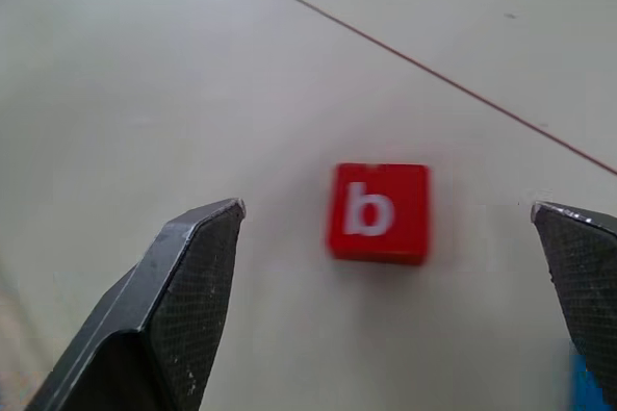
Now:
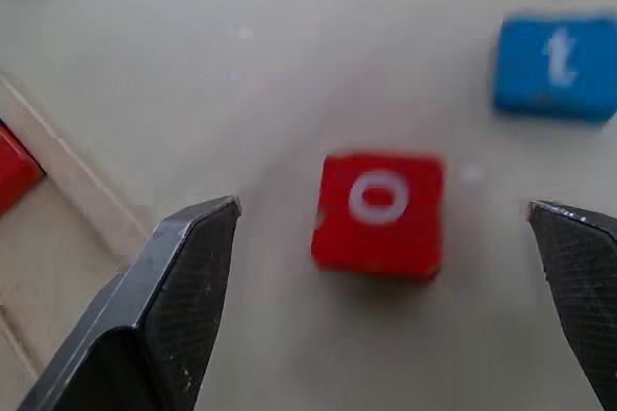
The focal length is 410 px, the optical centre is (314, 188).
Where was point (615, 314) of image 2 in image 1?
on the gripper
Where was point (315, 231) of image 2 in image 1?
moved
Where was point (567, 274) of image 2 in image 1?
on the gripper
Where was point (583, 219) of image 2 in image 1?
on the gripper
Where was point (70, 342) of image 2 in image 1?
on the gripper
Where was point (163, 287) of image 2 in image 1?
on the gripper
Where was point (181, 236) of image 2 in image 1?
on the gripper
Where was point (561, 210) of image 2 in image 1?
on the gripper
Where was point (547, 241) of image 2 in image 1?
on the gripper
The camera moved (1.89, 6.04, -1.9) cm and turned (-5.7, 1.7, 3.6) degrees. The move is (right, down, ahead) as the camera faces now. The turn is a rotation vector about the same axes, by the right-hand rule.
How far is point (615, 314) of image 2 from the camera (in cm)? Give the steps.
Match in image 1: it moves with the camera, so can't triangulate
Depth ≈ 6.8 cm
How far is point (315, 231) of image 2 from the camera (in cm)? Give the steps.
Match in image 1: it moved, so can't triangulate
Depth ≈ 9.9 cm
